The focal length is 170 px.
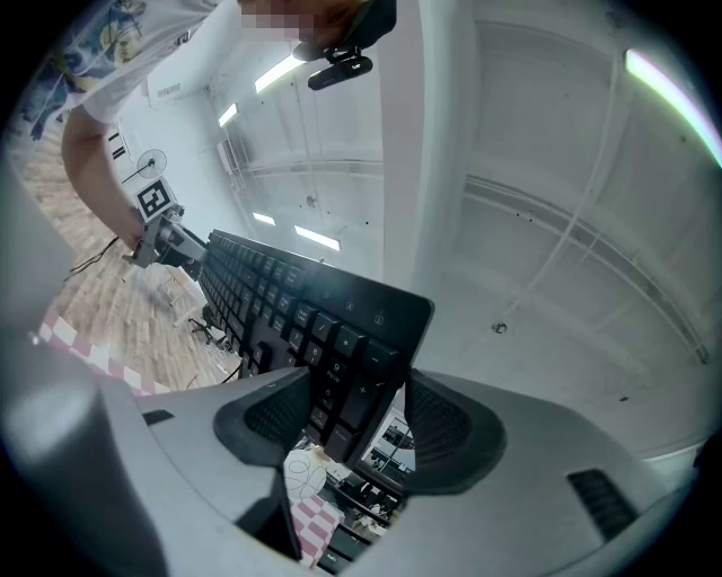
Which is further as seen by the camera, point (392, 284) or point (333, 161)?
point (333, 161)

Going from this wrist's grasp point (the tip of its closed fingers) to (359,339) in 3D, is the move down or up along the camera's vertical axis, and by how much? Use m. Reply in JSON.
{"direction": "up", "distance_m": 0.023}

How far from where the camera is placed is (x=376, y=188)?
2.473m

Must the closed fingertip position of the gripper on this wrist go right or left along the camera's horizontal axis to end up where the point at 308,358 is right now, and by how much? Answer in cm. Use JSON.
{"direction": "left", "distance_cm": 2.7}

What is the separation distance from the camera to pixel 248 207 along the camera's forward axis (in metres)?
4.786

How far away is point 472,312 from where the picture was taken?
2.641m

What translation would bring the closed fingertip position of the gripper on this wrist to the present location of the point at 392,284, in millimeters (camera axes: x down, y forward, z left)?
(-67, 1378, -282)

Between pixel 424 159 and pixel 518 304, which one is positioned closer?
pixel 424 159

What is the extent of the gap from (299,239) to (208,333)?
11.703 feet

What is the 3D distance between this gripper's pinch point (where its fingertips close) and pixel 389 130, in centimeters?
97.4

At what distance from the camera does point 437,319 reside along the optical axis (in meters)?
3.263

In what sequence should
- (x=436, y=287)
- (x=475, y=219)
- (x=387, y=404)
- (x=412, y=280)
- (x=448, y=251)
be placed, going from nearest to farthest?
1. (x=387, y=404)
2. (x=412, y=280)
3. (x=475, y=219)
4. (x=448, y=251)
5. (x=436, y=287)

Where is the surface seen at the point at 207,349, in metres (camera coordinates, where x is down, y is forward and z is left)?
(1.279, 2.612, 3.072)

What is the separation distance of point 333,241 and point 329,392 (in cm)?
285.4

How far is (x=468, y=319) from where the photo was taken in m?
2.757

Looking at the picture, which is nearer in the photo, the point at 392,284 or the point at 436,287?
the point at 392,284

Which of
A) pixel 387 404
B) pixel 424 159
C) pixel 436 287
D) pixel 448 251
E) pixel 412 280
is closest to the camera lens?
pixel 387 404

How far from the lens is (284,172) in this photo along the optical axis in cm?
329.7

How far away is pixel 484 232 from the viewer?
1.828 metres

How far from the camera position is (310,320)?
0.105 meters

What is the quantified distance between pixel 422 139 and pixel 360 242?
3.019 meters

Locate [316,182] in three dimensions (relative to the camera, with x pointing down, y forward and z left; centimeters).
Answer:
(-209.3, 306.1, 88.7)

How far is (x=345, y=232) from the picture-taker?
3.657 metres

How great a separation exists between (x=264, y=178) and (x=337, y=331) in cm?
550.4

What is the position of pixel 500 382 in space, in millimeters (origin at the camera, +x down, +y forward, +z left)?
(2320, 3092, -3349)

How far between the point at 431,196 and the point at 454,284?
6.502 ft

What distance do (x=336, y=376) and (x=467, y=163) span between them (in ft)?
7.044
